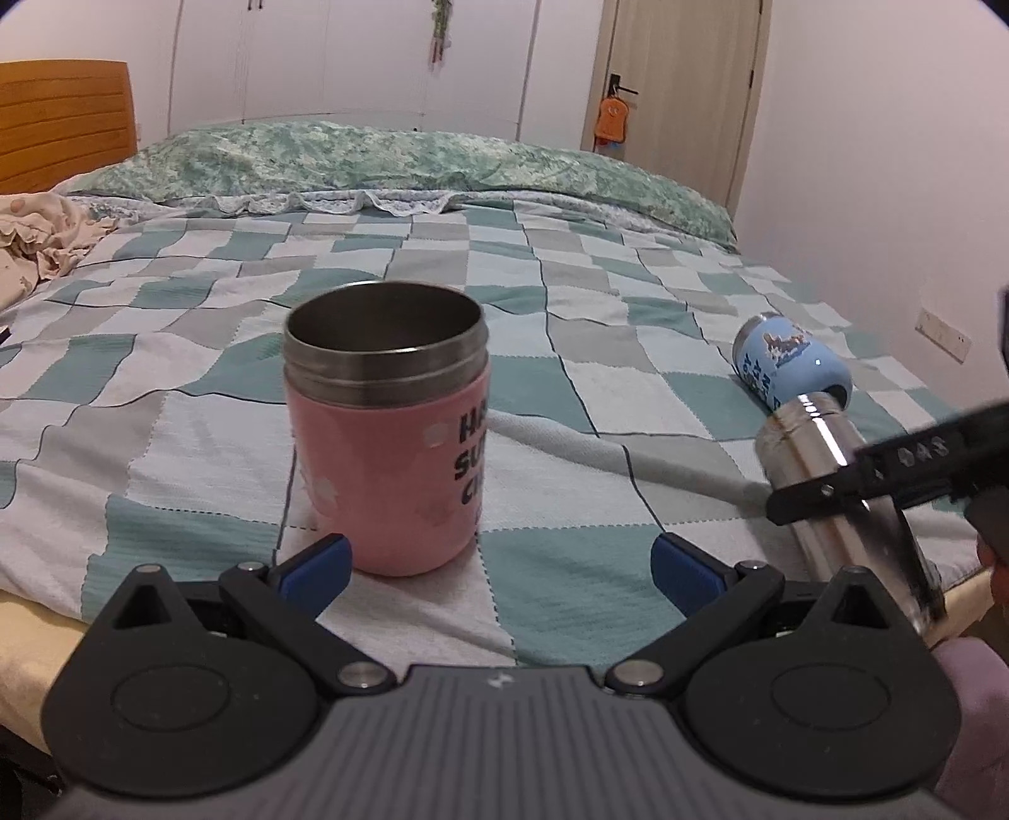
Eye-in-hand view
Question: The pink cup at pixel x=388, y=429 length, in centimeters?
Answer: roughly 12.9 centimeters

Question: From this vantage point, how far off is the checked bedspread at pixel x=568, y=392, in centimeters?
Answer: roughly 35.9 centimeters

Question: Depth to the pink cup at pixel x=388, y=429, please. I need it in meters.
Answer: roughly 0.153 meters

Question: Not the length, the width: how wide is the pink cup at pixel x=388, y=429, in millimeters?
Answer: roughly 75 millimeters

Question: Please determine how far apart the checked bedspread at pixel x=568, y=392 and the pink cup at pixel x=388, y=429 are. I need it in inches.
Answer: roughly 8.9 inches

